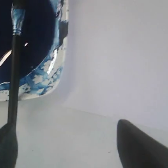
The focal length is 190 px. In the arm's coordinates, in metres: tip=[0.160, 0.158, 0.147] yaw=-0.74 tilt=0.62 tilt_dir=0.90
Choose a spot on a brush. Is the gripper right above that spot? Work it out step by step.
Brush: pixel (13, 65)
Spot straight below the gripper: (66, 137)
Error right in the picture ~ -0.077 m
Error up in the picture ~ 0.098 m
Picture right, in the arm's axes = (cos(yaw), sin(yaw)) = (cos(-0.74), sin(-0.74)) = (0.738, -0.674)
Picture up, in the arm's axes = (-sin(yaw), cos(yaw)) = (0.674, 0.738)
Move = error right * picture right + error up * picture up = -0.077 * (0.738, -0.674) + 0.098 * (0.674, 0.738) = (0.009, 0.124) m
Target = tip + move = (0.160, 0.158) + (0.009, 0.124) = (0.169, 0.282) m
Length of the move = sqrt(0.009**2 + 0.124**2) = 0.124 m
Lined up (within 0.02 m)? 0.124 >= 0.02, so no
